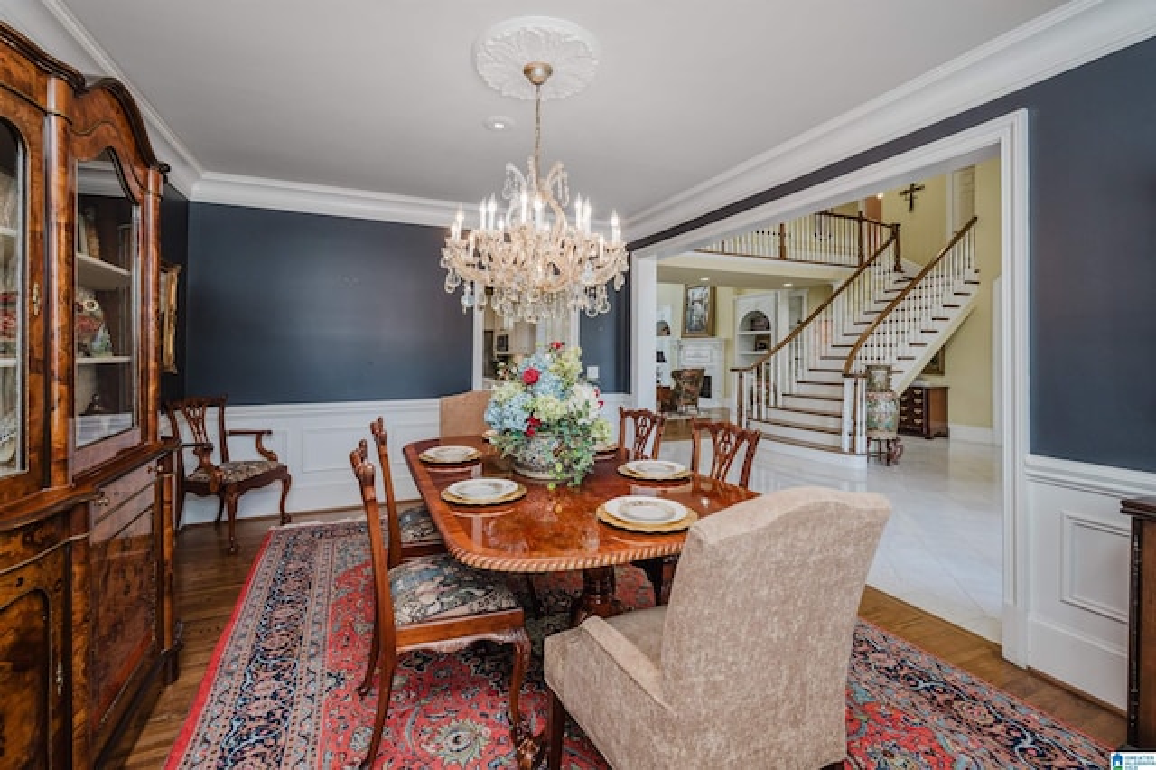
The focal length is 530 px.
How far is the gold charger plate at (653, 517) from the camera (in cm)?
160.3
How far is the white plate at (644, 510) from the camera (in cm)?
170.7
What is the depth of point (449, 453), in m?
2.604
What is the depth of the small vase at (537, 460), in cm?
218.8
